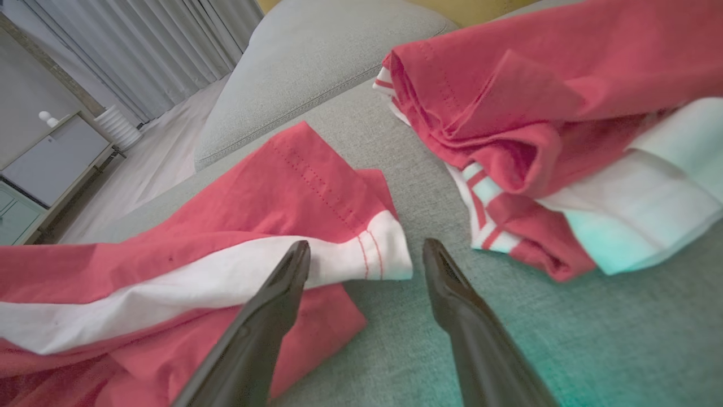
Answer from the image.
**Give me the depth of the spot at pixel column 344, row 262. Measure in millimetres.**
about 106 mm

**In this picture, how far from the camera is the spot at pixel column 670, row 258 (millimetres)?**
about 89 mm

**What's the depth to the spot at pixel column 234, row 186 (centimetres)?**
about 13.6 cm

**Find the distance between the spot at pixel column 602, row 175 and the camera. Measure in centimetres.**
about 9.8 cm

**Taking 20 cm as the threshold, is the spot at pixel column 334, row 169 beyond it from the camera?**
no

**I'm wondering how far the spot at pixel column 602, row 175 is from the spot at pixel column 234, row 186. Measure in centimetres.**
about 15.4 cm

